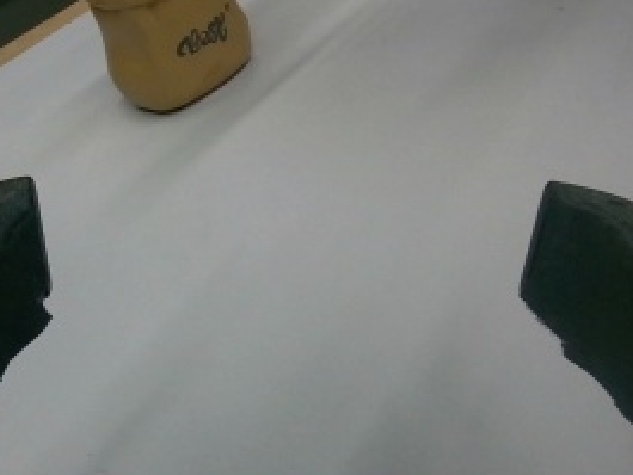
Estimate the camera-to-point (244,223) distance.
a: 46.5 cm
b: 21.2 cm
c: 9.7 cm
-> b
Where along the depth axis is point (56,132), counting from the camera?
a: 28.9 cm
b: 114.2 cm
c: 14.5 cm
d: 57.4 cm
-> a
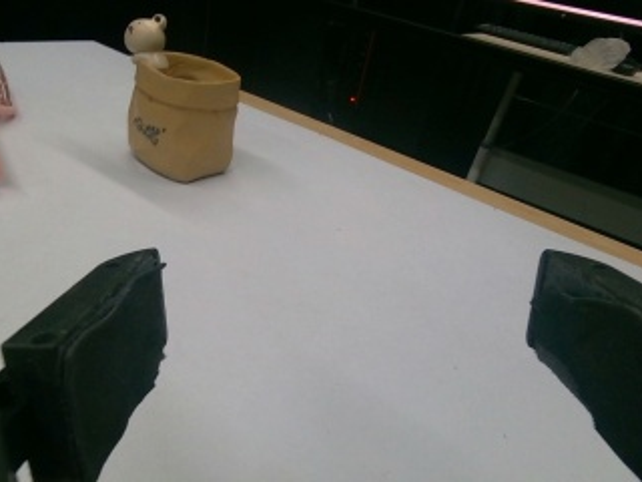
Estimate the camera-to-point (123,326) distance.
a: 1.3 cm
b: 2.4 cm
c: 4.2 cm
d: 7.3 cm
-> d
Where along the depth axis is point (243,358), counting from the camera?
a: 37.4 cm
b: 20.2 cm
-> b
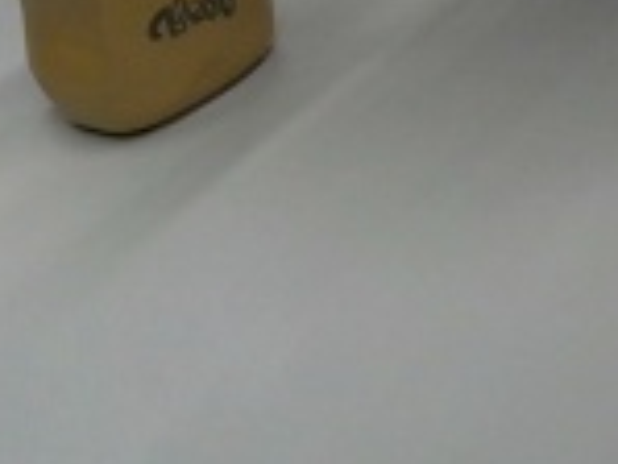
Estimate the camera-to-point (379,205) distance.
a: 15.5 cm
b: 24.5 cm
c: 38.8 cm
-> b
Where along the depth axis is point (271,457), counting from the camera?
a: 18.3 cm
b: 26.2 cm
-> a
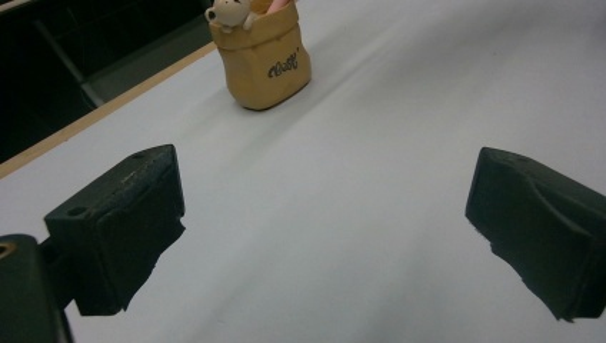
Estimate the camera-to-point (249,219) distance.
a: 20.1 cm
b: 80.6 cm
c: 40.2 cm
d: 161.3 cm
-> a
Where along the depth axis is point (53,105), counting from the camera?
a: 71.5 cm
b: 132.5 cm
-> b
